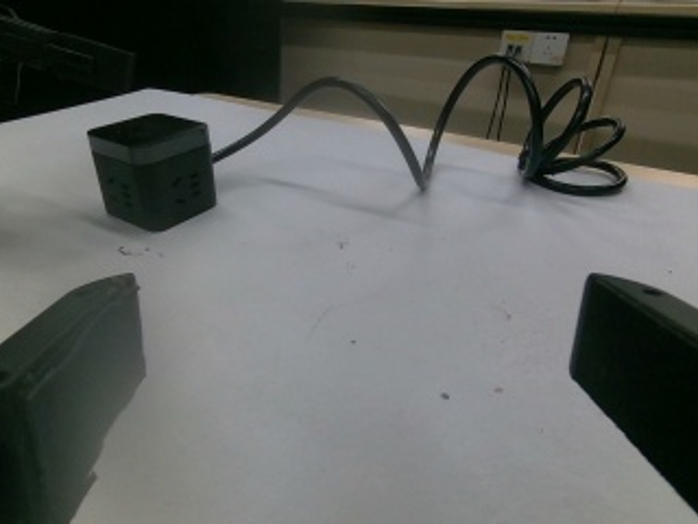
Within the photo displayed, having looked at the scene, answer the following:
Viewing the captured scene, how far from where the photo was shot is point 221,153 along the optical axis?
0.348 m

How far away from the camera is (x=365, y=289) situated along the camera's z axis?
0.814 ft

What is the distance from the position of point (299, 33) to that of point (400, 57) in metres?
0.374

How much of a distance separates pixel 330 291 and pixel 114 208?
0.542 ft

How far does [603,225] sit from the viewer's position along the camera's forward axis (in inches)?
12.41

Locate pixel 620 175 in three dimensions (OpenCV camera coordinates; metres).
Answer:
(0.204, -0.065, 0.373)

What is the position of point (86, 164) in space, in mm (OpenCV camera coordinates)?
(-227, -84, 391)

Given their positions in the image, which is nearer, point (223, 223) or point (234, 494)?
point (234, 494)

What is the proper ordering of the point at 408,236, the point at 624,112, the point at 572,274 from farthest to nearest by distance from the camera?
the point at 624,112, the point at 408,236, the point at 572,274

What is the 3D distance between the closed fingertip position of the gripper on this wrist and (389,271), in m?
0.151

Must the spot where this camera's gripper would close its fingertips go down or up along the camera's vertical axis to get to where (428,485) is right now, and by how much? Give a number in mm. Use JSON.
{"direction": "down", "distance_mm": 66}

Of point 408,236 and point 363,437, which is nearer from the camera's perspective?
point 363,437

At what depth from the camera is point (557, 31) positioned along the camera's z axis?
128.4cm

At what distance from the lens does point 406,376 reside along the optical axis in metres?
0.196

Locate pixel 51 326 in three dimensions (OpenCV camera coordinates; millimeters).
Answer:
(-44, 9, 66)

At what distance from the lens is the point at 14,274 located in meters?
0.249

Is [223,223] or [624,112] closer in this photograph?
[223,223]

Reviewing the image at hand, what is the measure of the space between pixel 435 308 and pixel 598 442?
3.45 inches

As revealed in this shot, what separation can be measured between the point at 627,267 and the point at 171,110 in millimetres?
494

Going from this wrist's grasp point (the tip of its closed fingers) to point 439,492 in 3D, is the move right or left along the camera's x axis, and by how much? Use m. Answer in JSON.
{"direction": "right", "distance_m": 0.028}

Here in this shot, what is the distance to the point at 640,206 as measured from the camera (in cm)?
34.1

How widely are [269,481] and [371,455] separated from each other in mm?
36

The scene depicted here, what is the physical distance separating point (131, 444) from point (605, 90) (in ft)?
4.888

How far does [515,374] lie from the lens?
0.654 feet

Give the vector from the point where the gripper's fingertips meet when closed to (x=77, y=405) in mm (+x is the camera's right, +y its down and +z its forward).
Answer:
(-39, 14, -48)

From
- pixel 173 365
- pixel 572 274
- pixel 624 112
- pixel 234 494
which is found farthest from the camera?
pixel 624 112

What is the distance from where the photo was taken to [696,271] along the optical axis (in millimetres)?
270
